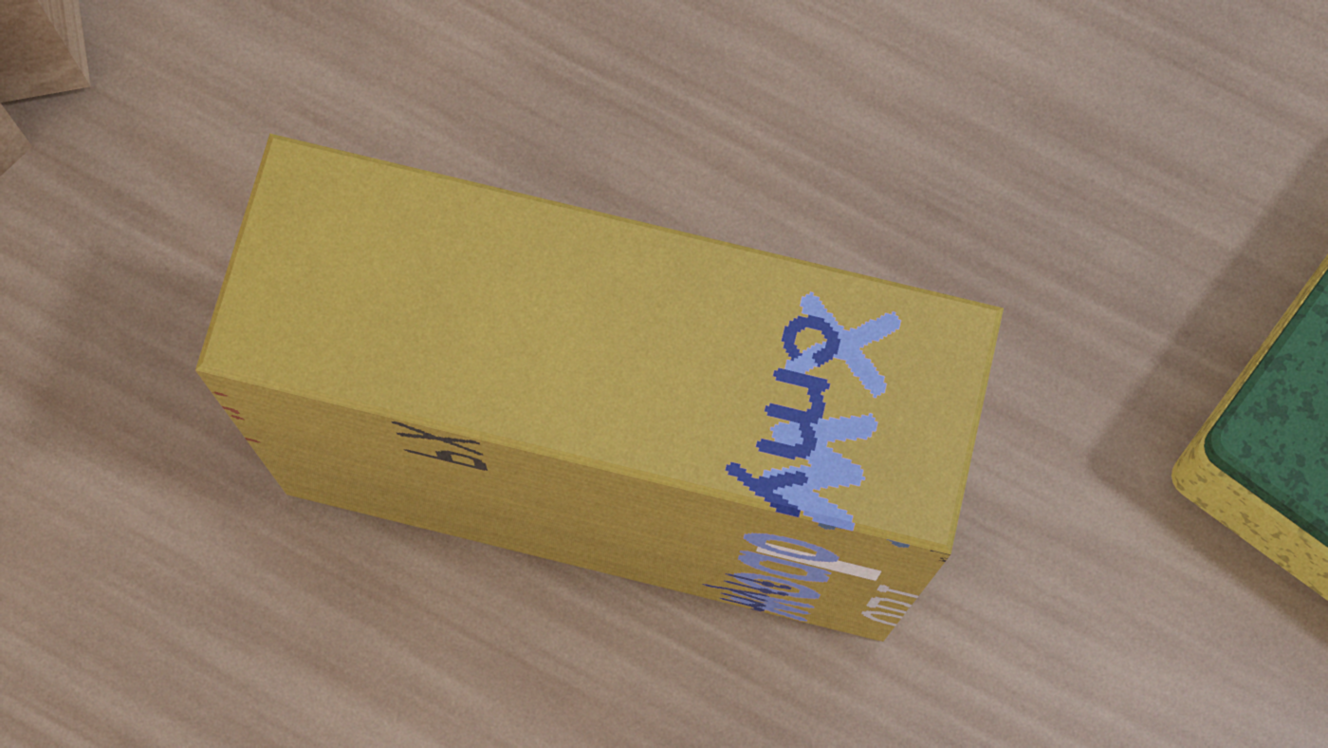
How long would a straight line from the box at 599,387 to the spot at 772,361 be in millimetres?
20 mm
Camera distance of the box at 599,387 in millimetres?
249 mm
Depth of the spot at 1058,183 from the viewer in millimetres?
331 mm
Could you estimate how far the spot at 751,388 is from the camera in millimetres?
249 mm
Now determine: the spot at 537,340 or the spot at 241,158, which is farther from the camera?
The spot at 241,158
What's the depth of the spot at 544,375 in this frame in millimetres?
250 mm
